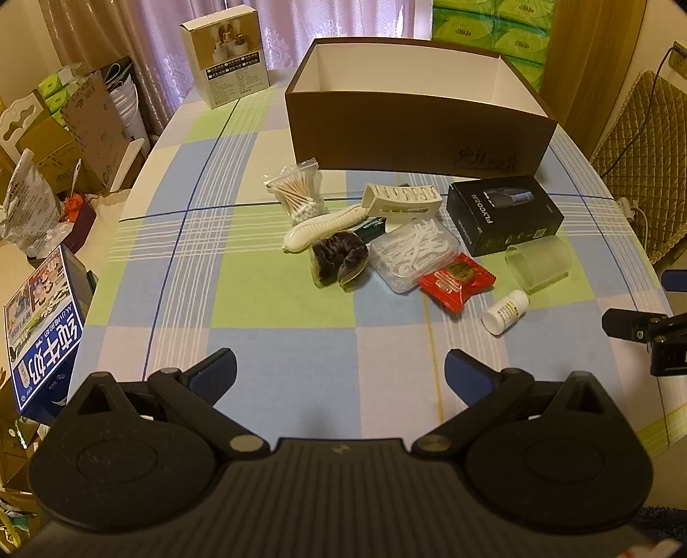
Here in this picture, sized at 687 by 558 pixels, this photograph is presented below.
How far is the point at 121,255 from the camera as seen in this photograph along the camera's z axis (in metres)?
0.36

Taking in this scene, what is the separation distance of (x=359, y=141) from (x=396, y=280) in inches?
7.34

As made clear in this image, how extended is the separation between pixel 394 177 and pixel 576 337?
0.30m

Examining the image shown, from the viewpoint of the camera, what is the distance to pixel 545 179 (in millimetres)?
403

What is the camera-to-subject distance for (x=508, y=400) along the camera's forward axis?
2.93 inches

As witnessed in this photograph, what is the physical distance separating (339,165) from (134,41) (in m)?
1.44

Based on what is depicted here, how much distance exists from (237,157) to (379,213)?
0.25m

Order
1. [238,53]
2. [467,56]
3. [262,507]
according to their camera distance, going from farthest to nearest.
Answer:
[238,53] > [467,56] > [262,507]

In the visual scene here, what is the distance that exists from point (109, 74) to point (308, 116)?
1329mm

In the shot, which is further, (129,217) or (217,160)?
(217,160)

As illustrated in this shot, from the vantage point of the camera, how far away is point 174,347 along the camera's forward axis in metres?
0.29

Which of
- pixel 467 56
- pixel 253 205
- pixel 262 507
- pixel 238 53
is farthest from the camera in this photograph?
pixel 238 53

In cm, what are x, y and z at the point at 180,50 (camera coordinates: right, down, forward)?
(-76.5, -106.7, 110.0)

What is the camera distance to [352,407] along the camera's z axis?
0.26m

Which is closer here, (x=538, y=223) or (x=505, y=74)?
(x=538, y=223)

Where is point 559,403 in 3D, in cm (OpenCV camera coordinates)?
(5.9, 3.5, 6.7)

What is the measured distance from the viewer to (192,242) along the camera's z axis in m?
0.36

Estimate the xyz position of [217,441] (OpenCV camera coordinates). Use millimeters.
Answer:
(-27, 37, 60)

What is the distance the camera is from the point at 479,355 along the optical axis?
0.28 meters

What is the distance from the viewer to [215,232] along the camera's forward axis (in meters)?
0.37

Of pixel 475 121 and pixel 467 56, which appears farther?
pixel 467 56

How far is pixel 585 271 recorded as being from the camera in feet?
1.04

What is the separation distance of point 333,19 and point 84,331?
1484 millimetres
